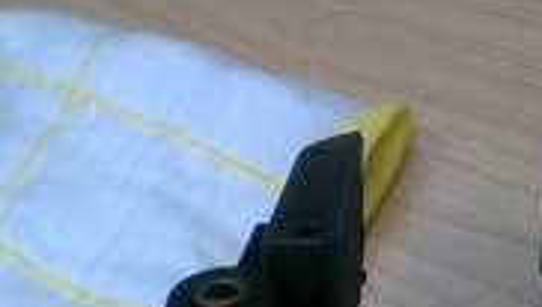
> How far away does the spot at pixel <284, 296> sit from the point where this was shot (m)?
Roughly 0.07 m.
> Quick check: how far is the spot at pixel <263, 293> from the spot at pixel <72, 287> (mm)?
Just about 111 mm.
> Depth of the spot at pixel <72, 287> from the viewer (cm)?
Looks like 17 cm.
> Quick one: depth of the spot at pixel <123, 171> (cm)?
Roughly 19 cm from the viewpoint.
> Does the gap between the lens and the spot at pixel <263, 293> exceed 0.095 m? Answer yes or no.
No
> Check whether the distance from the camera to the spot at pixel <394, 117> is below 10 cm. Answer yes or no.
No
